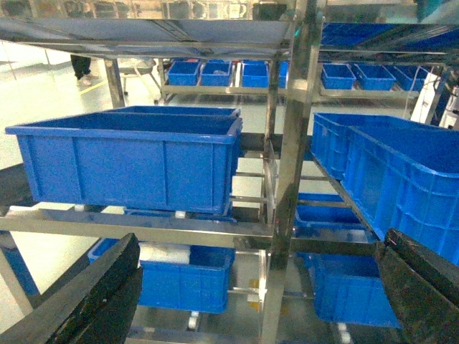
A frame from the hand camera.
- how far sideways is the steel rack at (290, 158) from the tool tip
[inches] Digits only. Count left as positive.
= -3.3
